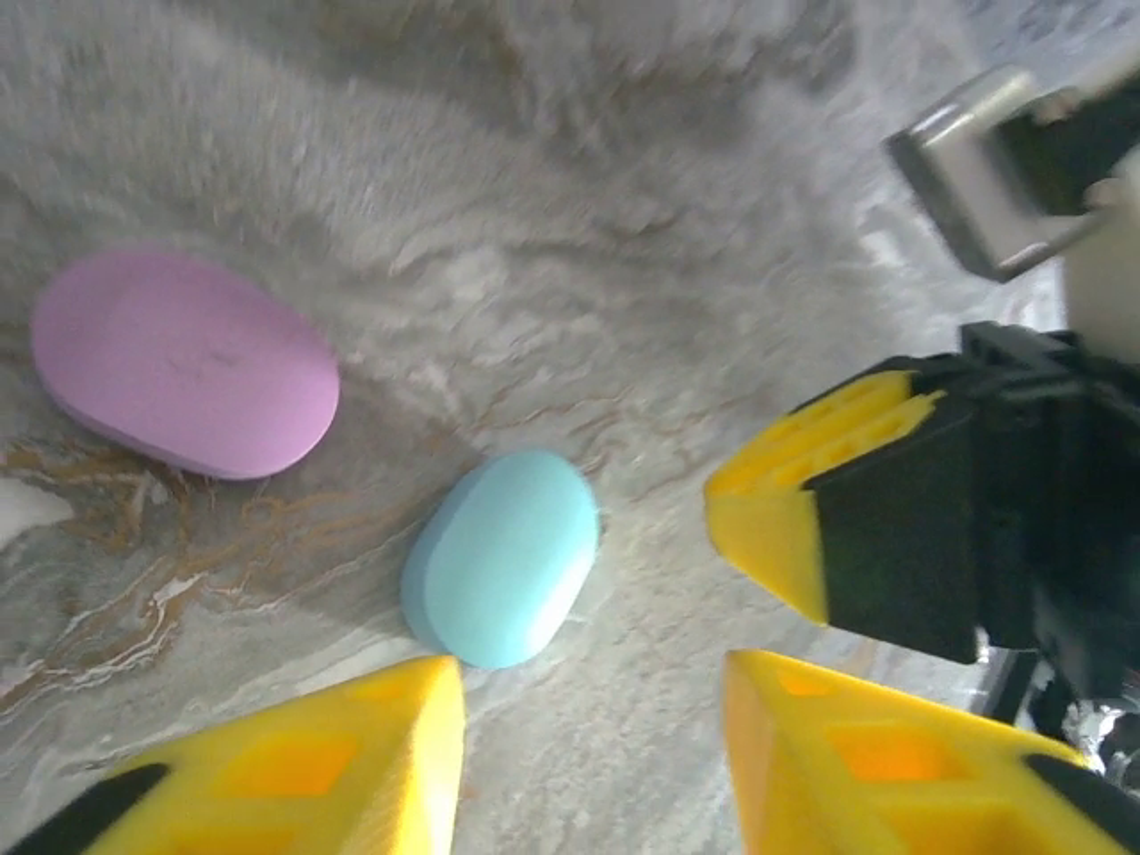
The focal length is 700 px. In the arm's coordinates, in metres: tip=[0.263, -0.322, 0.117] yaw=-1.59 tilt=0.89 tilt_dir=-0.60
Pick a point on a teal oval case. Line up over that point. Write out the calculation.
Teal oval case: at (501, 561)
Where the gripper would land: (359, 654)
Error right in the picture ≈ 0.026 m
Error up in the picture ≈ 0.022 m
Picture right, in the arm's axes = (cos(yaw), sin(yaw)) = (cos(-1.59), sin(-1.59)) = (-0.019, -1.000)
Picture up, in the arm's axes = (-sin(yaw), cos(yaw)) = (1.000, -0.019)
Move = error right × picture right + error up × picture up = 0.026 × (-0.019, -1.000) + 0.022 × (1.000, -0.019) = (0.022, -0.026) m
Target = tip + move = (0.263, -0.322) + (0.022, -0.026) = (0.285, -0.348) m
Length of the move = √(0.022² + (-0.026)²) = 0.034 m
Lined up to begin with (within 0.02 m)? 0.034 ≥ 0.02, so no
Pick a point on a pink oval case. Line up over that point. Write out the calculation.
Pink oval case: at (161, 348)
Where the gripper would land: (359, 654)
Error right in the picture ≈ -0.054 m
Error up in the picture ≈ 0.062 m
Picture right, in the arm's axes = (cos(yaw), sin(yaw)) = (cos(-1.59), sin(-1.59)) = (-0.019, -1.000)
Picture up, in the arm's axes = (-sin(yaw), cos(yaw)) = (1.000, -0.019)
Move = error right × picture right + error up × picture up = -0.054 × (-0.019, -1.000) + 0.062 × (1.000, -0.019) = (0.063, 0.053) m
Target = tip + move = (0.263, -0.322) + (0.063, 0.053) = (0.326, -0.269) m
Length of the move = √(0.063² + 0.053²) = 0.082 m
Lined up to begin with (within 0.02 m)? 0.082 ≥ 0.02, so no
